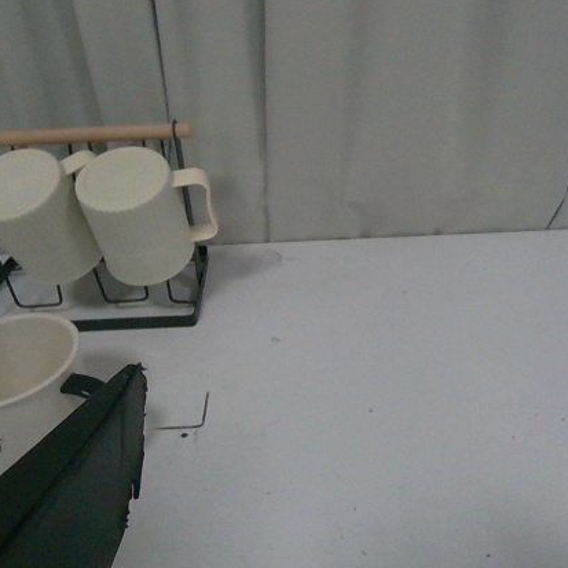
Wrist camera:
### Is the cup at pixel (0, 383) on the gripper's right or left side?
left

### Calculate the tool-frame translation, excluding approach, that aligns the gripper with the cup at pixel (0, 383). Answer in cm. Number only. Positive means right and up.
(-22.7, -21.4)

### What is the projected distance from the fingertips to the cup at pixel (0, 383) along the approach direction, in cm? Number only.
21.4

